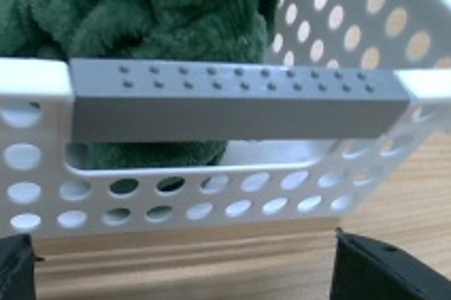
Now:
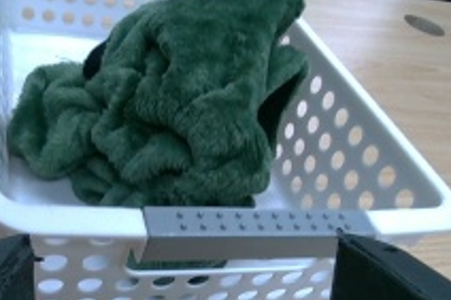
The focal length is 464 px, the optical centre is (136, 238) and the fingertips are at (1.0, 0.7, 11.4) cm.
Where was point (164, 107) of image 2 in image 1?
out of view
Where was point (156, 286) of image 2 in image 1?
[115, 194]
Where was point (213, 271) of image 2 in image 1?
[189, 170]
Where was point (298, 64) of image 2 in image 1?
out of view
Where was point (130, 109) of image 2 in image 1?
out of view
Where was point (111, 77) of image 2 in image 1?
out of view
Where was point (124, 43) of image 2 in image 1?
out of view
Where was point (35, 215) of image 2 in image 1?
out of view
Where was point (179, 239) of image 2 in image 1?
[123, 101]
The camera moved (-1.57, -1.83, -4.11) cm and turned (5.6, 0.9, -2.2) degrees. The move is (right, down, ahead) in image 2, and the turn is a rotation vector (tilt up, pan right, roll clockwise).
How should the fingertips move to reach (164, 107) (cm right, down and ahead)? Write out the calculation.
Same point in image 1: out of view, so can't triangulate
Depth: about 17.4 cm
Right of the camera = (x - centre x) * depth / focal length = (164 - 136) * 17.4 / 464 = 1.0 cm
Down from the camera = (y - centre y) * depth / focal length = (107 - 238) * 17.4 / 464 = -4.9 cm
Offset = (right, down, depth) - fingertips = (1.0, -4.9, 17.4) - (1.0, 0.7, 11.4) = (0.0, -5.6, 6.0) cm
Would closing now pinch that exact spot? no
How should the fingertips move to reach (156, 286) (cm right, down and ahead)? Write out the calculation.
Same point in image 1: (115, 194)
Lens distortion: small
Corrected for the turn = (115, 194) rotated by (-5.6, -0.9, 2.2) degrees = (109, 239)
Disparity in x = 109 - 156 = -47 px
Pixels from centre = 109 - 136 = -27 px
Depth = (focal length * move right - pixels from centre * move ahead) / disparity = (464 * (-1.57) - (-27) * (-4.11)) / (-47) = (-728.48 - 110.97) / (-47) = -839.45 / (-47) = 17.9 cm
Right of the camera = (x - centre x) * depth / focal length = (156 - 136) * 17.9 / 464 = 0.8 cm
Down from the camera = (y - centre y) * depth / focal length = (286 - 238) * 17.9 / 464 = 1.9 cm
Offset = (right, down, depth) - fingertips = (0.8, 1.9, 17.9) - (1.0, 0.7, 11.4) = (-0.2, 1.2, 6.5) cm
Would closing now pinch that exact spot? no
